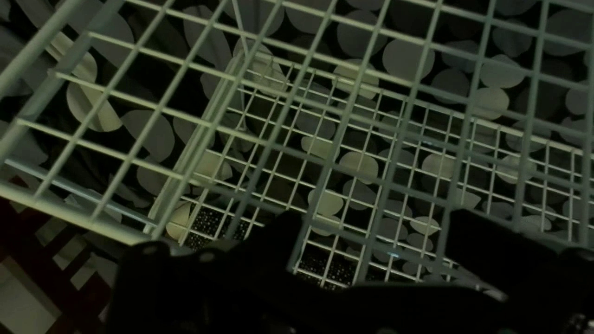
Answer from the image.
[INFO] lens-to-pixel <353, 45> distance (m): 0.376
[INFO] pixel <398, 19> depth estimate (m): 0.352
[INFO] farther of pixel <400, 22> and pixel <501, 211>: pixel <501, 211>
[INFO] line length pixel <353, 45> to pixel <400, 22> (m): 0.053
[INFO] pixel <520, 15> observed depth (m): 0.319
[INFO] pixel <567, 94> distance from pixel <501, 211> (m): 0.185
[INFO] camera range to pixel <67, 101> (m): 0.553
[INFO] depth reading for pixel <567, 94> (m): 0.347
